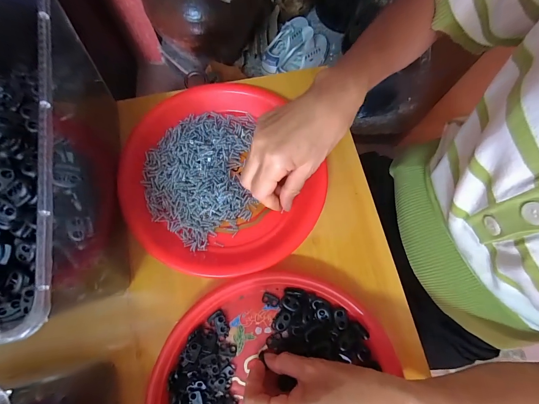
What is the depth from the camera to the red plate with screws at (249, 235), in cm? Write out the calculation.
Edge pixels: (117, 180), (327, 180)
Physical size parallel to the image plane ≈ 24.6 cm
Apparent size = 327 - 117 = 210 px
Focal length ≈ 260 px
Distance from the camera = focal length × physical size / apparent size = 260 × 24.6 / 210 = 30.5 cm
